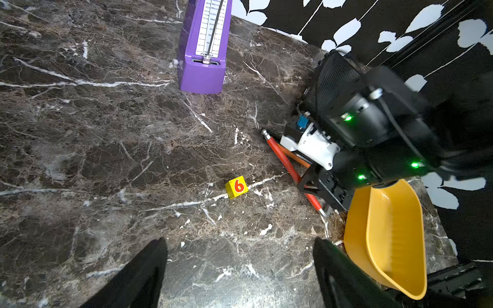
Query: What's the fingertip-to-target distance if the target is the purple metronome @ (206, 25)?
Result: Approx. 30.5 cm
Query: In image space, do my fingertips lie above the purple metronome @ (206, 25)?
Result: No
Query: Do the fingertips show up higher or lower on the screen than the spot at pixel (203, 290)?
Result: Higher
